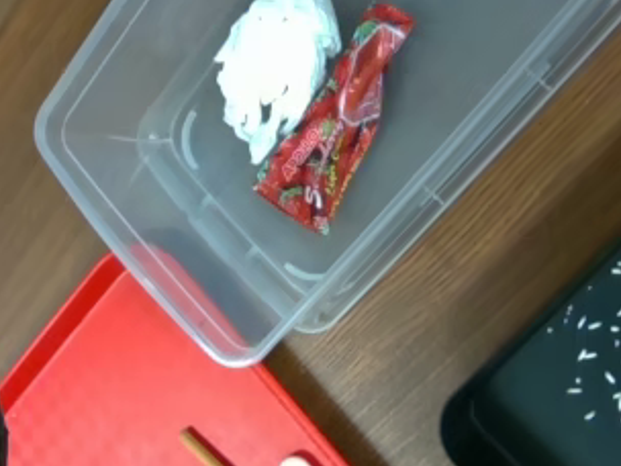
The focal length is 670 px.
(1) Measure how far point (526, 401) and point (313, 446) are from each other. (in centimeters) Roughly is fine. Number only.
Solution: 13
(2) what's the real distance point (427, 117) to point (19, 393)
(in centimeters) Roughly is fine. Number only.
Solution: 36
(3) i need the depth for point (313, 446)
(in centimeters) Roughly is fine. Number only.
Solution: 41
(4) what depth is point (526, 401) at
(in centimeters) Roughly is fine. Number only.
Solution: 37
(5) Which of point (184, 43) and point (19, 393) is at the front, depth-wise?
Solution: point (184, 43)
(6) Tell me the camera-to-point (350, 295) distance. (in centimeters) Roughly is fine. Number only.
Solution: 40
